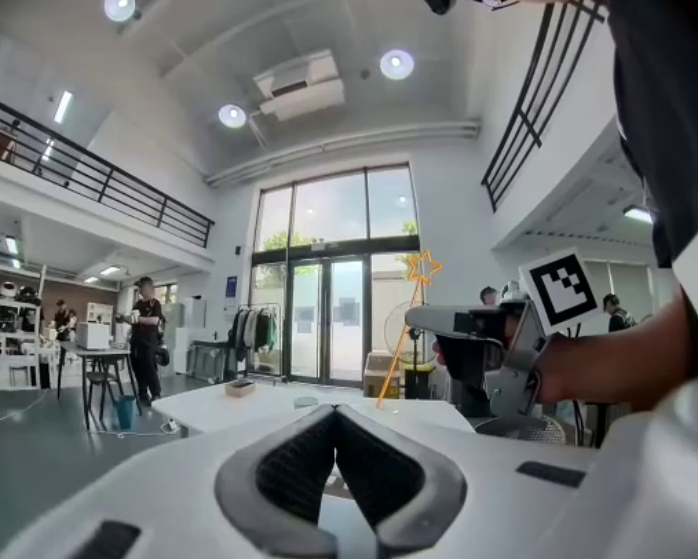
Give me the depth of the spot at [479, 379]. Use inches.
approx. 8.7 inches
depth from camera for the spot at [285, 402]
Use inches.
approx. 33.0 inches
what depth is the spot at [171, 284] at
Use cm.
approx. 528.1 centimetres
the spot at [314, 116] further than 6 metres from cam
nope
